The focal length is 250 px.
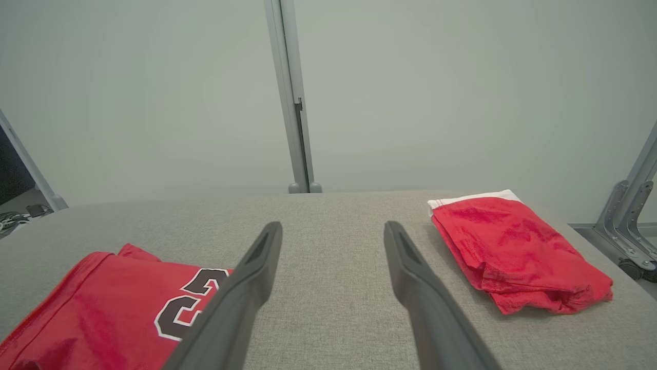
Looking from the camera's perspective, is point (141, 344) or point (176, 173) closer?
point (141, 344)

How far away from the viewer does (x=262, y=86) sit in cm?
72.0

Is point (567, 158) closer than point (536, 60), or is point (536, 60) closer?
point (536, 60)

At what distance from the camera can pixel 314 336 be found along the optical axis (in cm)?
24.1

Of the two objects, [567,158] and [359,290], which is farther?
[567,158]

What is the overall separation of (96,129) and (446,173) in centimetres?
115.6

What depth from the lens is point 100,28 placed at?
0.681 meters

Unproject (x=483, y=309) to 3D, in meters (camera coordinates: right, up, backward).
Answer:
(0.161, -0.108, -0.252)

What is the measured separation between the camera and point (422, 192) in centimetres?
48.4

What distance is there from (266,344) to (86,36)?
99.0 cm

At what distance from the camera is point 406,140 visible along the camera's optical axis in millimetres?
744

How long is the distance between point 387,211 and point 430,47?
476 millimetres

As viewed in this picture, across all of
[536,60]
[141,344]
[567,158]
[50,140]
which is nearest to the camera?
[141,344]

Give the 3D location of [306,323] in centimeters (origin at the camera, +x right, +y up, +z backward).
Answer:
(-1.9, -12.0, -25.3)

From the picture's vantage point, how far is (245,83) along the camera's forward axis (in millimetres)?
720

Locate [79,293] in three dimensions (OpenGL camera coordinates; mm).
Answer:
(-248, -91, -247)

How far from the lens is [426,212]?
0.412 meters

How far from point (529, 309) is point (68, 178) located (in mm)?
1402

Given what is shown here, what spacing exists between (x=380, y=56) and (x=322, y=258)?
22.41 inches

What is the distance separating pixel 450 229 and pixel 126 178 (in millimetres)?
1085

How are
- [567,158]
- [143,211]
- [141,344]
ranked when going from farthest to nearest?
[567,158] → [143,211] → [141,344]

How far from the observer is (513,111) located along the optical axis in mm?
668

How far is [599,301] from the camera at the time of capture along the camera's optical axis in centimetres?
24.7
